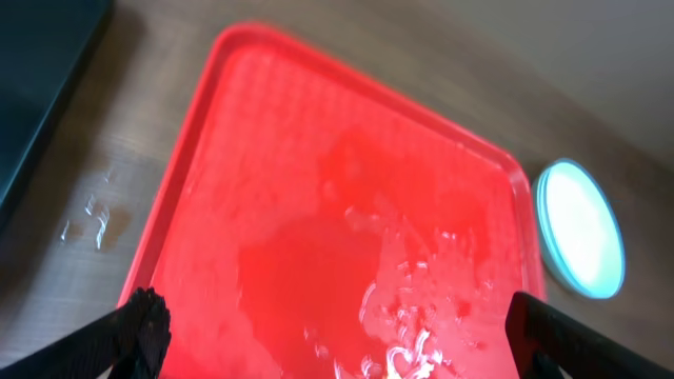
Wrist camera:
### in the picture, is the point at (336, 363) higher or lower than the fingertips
The point at (336, 363) is lower in the picture.

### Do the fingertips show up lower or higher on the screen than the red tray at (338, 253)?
In the picture, the fingertips appear lower than the red tray at (338, 253).

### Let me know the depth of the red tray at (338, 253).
The distance from the camera to the red tray is 28.5 centimetres.

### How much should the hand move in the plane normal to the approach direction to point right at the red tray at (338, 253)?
In the gripper frame, pointing the fingers straight at the red tray at (338, 253) calls for a shift of 0.1 centimetres right and 10.0 centimetres down.

